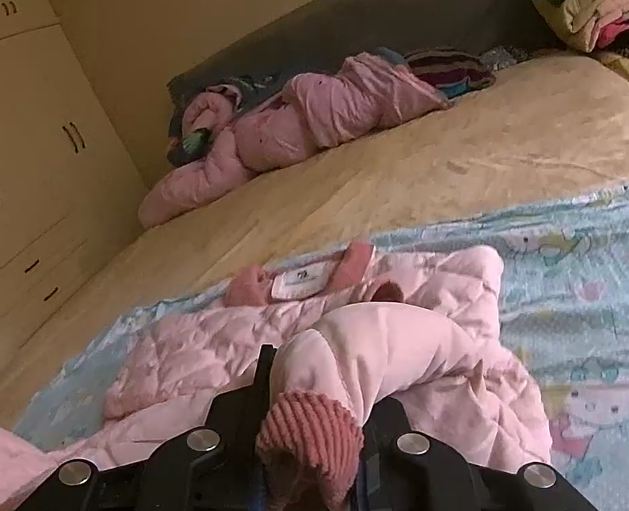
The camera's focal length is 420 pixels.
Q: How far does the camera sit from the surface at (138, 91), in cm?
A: 256.3
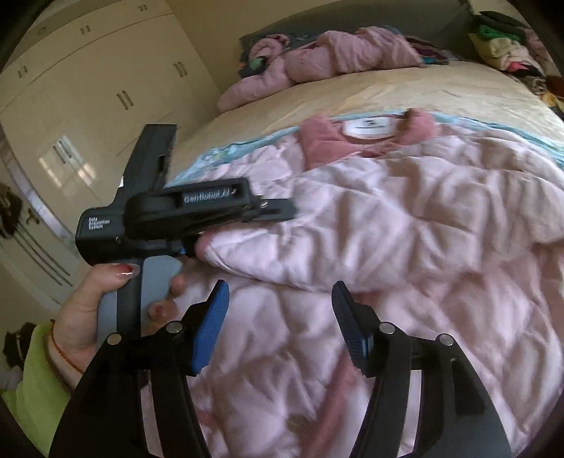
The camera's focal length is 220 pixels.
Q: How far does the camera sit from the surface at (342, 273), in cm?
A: 15.3
